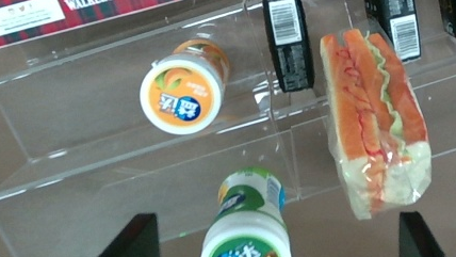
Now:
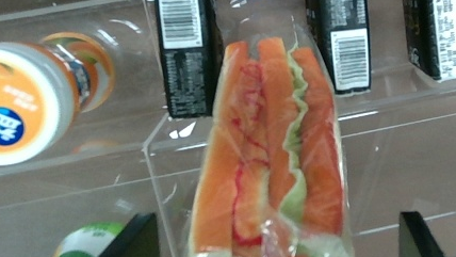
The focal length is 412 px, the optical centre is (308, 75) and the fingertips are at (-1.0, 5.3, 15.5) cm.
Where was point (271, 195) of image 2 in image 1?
[381, 127]
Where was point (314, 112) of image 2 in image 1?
[394, 77]
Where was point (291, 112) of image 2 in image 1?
[379, 79]
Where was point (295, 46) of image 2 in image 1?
[368, 33]
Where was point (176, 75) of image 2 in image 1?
[285, 62]
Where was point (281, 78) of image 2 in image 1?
[366, 57]
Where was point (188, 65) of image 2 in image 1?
[293, 54]
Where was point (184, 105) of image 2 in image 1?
[293, 82]
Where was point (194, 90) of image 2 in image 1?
[298, 71]
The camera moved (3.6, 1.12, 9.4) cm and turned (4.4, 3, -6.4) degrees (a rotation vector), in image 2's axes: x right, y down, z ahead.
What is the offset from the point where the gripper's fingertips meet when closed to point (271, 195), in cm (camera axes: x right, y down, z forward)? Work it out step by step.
Same point in image 1: (381, 127)
Lens distortion: small
Without the rotation = (381, 127) rotated by (-4.4, -3, 6.4) degrees = (352, 166)
Shift in x = 352 - 271 = 81 px
Pixels from centre = 352 - 308 = 44 px
Depth = (focal length * move right - pixels from centre * move ahead) / shift = (412 * 3.6 - 44 * 9.4) / 81 = (1483.2 - 413.6) / 81 = 1069.6 / 81 = 13.2 cm
Right of the camera = (x - centre x) * depth / focal length = (271 - 308) * 13.2 / 412 = -1.2 cm
Down from the camera = (y - centre y) * depth / focal length = (195 - 75) * 13.2 / 412 = 3.8 cm
From the fingertips = (right, down, depth) - fingertips = (-1.2, 3.8, 13.2) - (-1.0, 5.3, 15.5) = (-0.2, -1.5, -2.3) cm
Between the fingers? maybe
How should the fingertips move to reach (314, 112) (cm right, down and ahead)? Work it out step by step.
Same point in image 1: (394, 77)
Lens distortion: small
Without the rotation = (394, 77) rotated by (-4.4, -3, 6.4) degrees = (370, 117)
Shift in x = 370 - 314 = 56 px
Pixels from centre = 370 - 308 = 62 px
Depth = (focal length * move right - pixels from centre * move ahead) / shift = (412 * 3.6 - 62 * 9.4) / 56 = (1483.2 - 582.8) / 56 = 900.4 / 56 = 16.1 cm
Right of the camera = (x - centre x) * depth / focal length = (314 - 308) * 16.1 / 412 = 0.2 cm
Down from the camera = (y - centre y) * depth / focal length = (112 - 75) * 16.1 / 412 = 1.4 cm
From the fingertips = (right, down, depth) - fingertips = (0.2, 1.4, 16.1) - (-1.0, 5.3, 15.5) = (1.2, -3.9, 0.6) cm
Between the fingers? no
